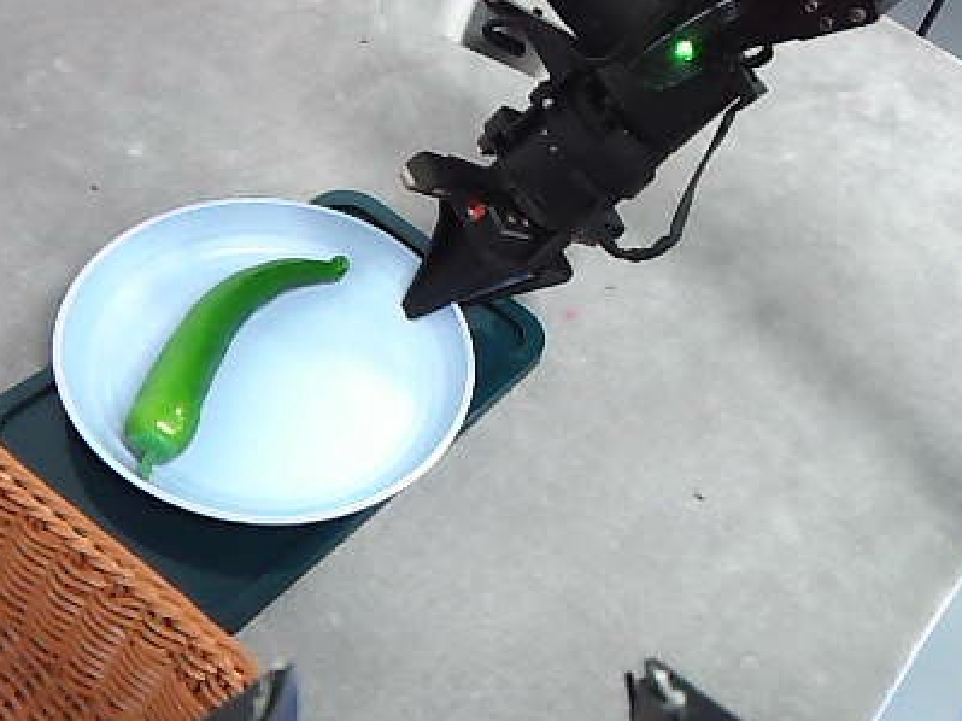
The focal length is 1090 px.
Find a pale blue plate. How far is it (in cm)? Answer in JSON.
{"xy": [341, 394], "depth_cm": 55.9}
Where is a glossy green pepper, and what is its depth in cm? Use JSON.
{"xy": [165, 415], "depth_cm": 49.5}
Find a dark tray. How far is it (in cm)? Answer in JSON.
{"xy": [235, 567], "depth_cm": 49.0}
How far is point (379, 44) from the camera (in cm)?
74.1
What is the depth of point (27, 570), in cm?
43.3
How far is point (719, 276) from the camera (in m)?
0.672
